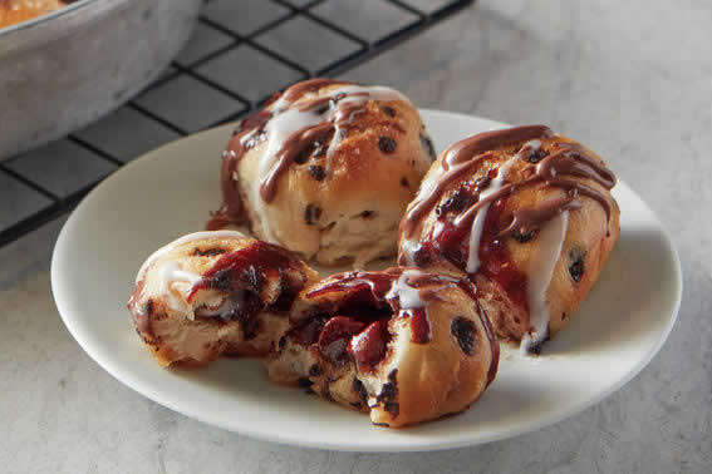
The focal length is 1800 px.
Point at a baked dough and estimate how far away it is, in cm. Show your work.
Pixel: (391, 344)
Endpoints: (280, 341), (496, 346)
Span in pixels = √((496 - 280)² + (346 - 341)²) = 216 px
Real span ≈ 5.8 cm
Distance = focal length × real span / span in pixels = 1800 × 5.8 / 216 = 48.3 cm
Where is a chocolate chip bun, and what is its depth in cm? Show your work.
Pixel: (517, 226)
Endpoints: (445, 151), (585, 294)
Span in pixels = √((585 - 445)² + (294 - 151)²) = 200 px
Real span ≈ 5.8 cm
Distance = focal length × real span / span in pixels = 1800 × 5.8 / 200 = 52.2 cm
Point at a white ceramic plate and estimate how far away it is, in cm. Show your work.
Pixel: (318, 421)
Endpoints: (52, 276), (654, 351)
Span in pixels = √((654 - 52)² + (351 - 276)²) = 607 px
Real span ≈ 17.4 cm
Distance = focal length × real span / span in pixels = 1800 × 17.4 / 607 = 51.6 cm
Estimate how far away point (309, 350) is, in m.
0.50
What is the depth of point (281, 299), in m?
0.51
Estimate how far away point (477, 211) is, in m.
0.52
